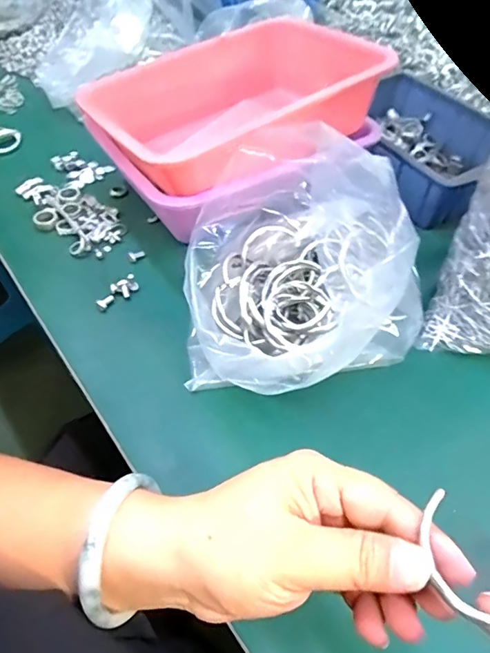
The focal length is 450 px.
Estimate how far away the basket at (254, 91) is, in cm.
52.6
